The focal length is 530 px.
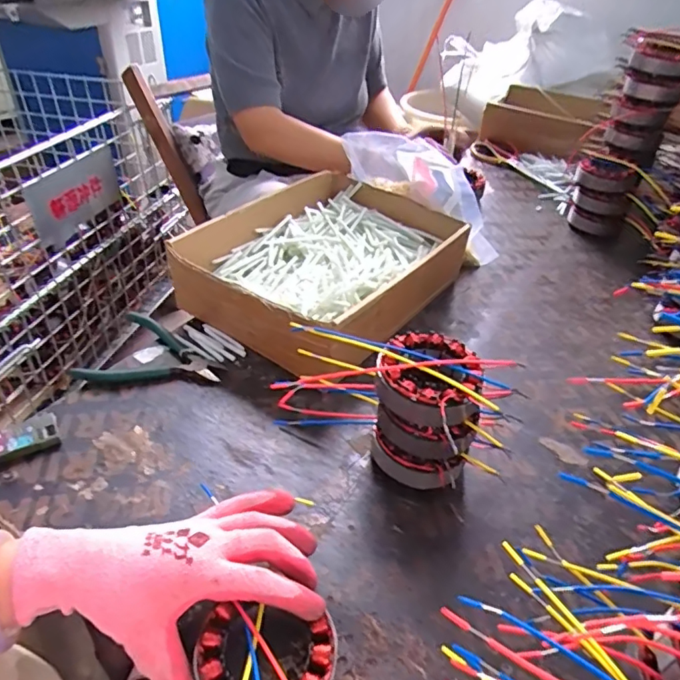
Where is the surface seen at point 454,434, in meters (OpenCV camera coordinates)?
(0.093, 0.077, 0.429)

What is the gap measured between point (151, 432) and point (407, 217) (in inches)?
17.63

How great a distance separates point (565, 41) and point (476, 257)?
884 mm

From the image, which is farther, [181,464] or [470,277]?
[470,277]

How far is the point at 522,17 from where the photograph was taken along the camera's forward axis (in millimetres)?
1453

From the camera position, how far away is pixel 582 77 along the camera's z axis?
1339mm

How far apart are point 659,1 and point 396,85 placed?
2.808 feet

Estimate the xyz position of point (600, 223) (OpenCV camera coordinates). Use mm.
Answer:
(426, -190, 862)

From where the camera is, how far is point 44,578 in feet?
1.00

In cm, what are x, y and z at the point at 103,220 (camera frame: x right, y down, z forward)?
(-50.4, -25.4, 111.2)

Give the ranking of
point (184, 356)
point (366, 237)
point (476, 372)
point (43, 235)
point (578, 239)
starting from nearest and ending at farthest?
point (476, 372), point (184, 356), point (366, 237), point (578, 239), point (43, 235)

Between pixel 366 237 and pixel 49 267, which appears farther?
pixel 49 267

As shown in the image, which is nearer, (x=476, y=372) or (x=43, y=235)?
(x=476, y=372)

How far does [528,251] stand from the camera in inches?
32.96

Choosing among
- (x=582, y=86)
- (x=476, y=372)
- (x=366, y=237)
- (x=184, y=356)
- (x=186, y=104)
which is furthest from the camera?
(x=186, y=104)

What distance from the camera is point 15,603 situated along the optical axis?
0.30 meters

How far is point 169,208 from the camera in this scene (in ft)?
4.42

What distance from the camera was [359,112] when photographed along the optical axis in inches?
41.58

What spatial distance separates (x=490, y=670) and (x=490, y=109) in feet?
3.62

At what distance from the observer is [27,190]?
0.94 meters

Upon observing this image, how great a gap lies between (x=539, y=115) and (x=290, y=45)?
1.881ft

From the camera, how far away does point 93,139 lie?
1223 mm

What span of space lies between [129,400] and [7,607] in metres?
0.24
